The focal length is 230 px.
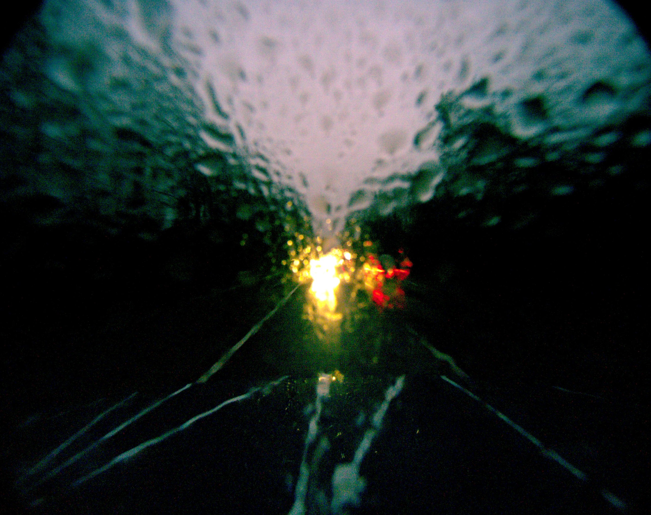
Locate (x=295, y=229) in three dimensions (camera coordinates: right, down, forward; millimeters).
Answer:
(-8977, -8705, 66310)

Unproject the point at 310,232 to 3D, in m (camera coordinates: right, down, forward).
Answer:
(-5.47, -8.83, 74.27)

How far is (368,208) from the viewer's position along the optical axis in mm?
64496

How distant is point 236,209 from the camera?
2149cm

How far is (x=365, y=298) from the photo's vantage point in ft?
30.0

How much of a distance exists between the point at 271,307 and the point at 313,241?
68569 mm

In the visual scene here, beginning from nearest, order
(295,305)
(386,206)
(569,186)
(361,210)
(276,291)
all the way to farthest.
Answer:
(295,305) < (276,291) < (569,186) < (386,206) < (361,210)

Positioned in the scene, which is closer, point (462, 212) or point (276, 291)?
point (276, 291)

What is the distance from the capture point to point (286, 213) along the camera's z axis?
60.5 metres

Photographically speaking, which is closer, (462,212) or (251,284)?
(251,284)

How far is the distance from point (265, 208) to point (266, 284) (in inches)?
823

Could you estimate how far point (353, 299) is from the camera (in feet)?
30.0

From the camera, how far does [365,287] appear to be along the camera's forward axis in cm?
1259

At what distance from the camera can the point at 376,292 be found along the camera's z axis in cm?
1100

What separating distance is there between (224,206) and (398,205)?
2160 inches

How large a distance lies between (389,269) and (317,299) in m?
4.55

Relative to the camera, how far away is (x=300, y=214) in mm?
56596

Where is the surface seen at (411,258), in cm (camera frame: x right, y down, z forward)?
(1258, -26, 3404)

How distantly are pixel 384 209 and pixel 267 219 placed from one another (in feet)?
114

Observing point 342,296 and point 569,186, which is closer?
point 342,296

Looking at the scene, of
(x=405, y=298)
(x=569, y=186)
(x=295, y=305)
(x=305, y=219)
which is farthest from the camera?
(x=305, y=219)

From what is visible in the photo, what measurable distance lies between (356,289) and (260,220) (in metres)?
31.7

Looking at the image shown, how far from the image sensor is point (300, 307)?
7.85 m
